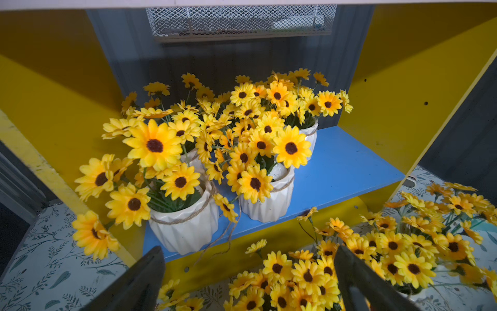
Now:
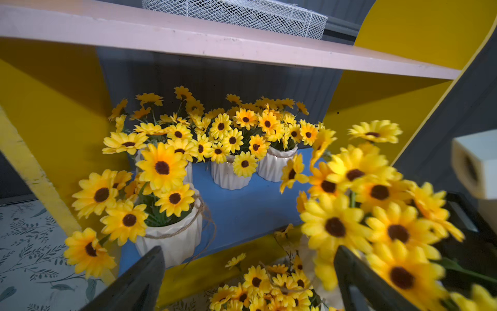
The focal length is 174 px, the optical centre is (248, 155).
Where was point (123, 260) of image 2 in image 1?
[146, 244]
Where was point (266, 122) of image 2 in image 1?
[276, 94]
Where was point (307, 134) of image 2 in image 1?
[327, 103]
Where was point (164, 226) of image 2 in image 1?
[175, 212]
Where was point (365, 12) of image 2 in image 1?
out of view
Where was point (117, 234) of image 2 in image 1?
[122, 218]
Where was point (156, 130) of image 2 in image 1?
[155, 113]
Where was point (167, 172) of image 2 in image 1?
[160, 150]
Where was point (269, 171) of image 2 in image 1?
hidden
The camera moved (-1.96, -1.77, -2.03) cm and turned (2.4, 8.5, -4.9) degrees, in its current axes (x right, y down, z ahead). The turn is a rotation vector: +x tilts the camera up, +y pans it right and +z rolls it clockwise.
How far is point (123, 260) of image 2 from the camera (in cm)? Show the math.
Match in image 1: (146, 244)
Lens distortion: small, but non-square pixels can throw off triangulation
Estimated depth ≈ 23.8 cm
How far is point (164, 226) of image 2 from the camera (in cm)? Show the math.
Match in image 1: (175, 212)
Lens distortion: small
With the camera's turn undone = (175, 212) rotated by (-2.4, -8.5, 4.9) degrees = (135, 217)
Disparity in x = 135 − 164 = -29 px
Pixels from centre = 135 − 248 = -113 px
Depth = (focal length × move right − pixels from centre × move ahead) ÷ disparity = (174 × (-1.96) − (-113) × (-2.03)) ÷ (-29) = (-341.04 − 229.39) ÷ (-29) = -570.43 ÷ (-29) = 19.7 cm
